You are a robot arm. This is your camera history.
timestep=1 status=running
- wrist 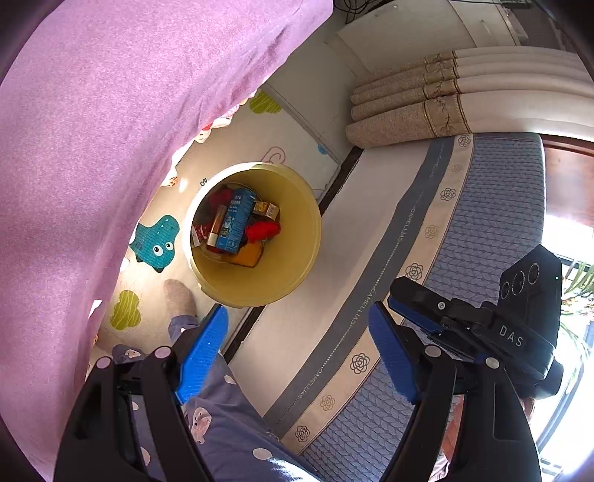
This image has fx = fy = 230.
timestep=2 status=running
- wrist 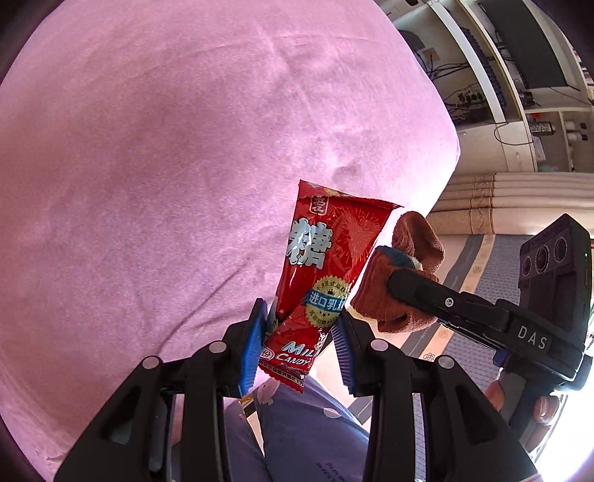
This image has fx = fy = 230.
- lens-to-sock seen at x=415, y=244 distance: 14.0 centimeters.
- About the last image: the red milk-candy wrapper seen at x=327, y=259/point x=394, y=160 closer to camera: The red milk-candy wrapper seen at x=327, y=259.
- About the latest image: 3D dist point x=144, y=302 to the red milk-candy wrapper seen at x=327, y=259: 17.1 centimeters.
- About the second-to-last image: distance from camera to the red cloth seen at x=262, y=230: 58.9 centimeters.
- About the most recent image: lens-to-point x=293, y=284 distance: 10.3 centimeters.
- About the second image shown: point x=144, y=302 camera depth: 16.8 centimeters.
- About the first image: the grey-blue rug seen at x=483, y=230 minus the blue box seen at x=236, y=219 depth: -26.7 centimeters.
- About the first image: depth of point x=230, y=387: 36.4 centimeters.
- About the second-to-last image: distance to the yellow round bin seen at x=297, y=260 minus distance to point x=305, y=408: 14.3 centimeters.
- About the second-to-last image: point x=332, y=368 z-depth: 39.0 centimeters.
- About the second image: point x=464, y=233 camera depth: 80.0 centimeters.
